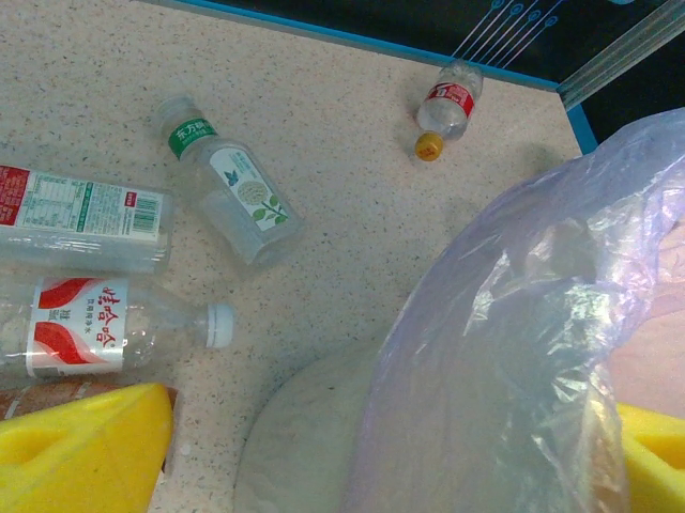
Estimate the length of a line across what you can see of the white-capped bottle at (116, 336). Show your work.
Real size ≈ 5.8 cm
Opposite edges: (116, 278), (116, 371)
Size in pixels = 371 - 278 = 93 px
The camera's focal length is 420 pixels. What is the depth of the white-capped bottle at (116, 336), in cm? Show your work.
Distance from the camera = focal length × real size / size in pixels = 420 × 5.8 / 93 = 26.2 cm
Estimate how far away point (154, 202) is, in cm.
29.0
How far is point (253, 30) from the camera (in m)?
0.461
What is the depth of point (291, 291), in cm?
37.7
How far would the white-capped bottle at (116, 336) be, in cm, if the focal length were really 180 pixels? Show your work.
Distance from the camera = focal length × real size / size in pixels = 180 × 5.8 / 93 = 11.2 cm
